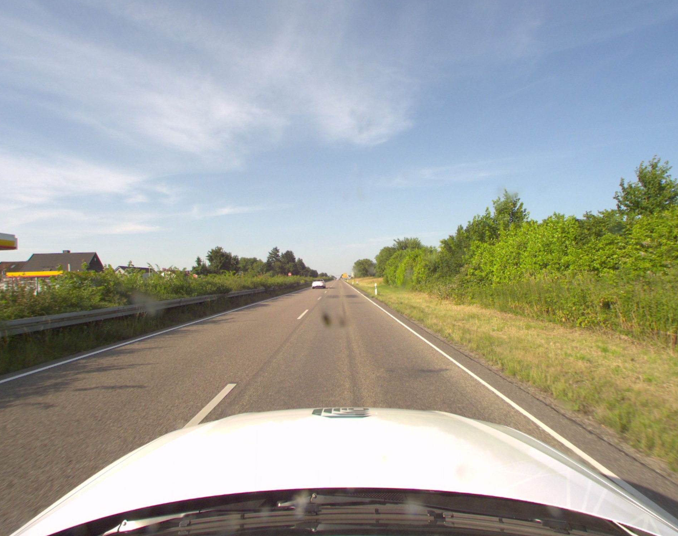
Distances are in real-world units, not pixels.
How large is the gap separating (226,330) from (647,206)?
1815 centimetres

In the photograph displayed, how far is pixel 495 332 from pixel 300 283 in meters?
47.1

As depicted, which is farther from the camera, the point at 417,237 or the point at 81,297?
the point at 417,237

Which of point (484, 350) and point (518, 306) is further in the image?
point (518, 306)

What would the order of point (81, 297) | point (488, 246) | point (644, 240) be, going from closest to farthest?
point (81, 297) → point (644, 240) → point (488, 246)

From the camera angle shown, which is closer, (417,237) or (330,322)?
(330,322)

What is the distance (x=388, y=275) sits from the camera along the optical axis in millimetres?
46764

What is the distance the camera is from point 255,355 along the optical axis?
692 cm

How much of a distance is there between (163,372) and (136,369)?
1.93 ft

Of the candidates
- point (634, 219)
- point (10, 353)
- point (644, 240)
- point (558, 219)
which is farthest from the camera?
point (558, 219)

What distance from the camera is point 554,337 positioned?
8867mm

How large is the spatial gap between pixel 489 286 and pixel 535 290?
638 cm

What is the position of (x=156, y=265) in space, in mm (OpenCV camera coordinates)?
(-9354, -93, 17722)

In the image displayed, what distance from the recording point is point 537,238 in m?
17.7

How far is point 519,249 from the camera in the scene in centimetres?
1845

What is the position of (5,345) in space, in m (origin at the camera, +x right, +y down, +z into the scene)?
(-6.89, 1.58, 7.08)

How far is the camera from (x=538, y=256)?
1685cm

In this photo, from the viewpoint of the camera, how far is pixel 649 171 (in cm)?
1556

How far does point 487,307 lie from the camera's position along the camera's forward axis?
16.4m

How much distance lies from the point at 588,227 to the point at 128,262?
18877 millimetres

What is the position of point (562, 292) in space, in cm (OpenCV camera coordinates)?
(714, 79, 1116)

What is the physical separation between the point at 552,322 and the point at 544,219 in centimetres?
885

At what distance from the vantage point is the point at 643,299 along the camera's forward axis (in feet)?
27.4
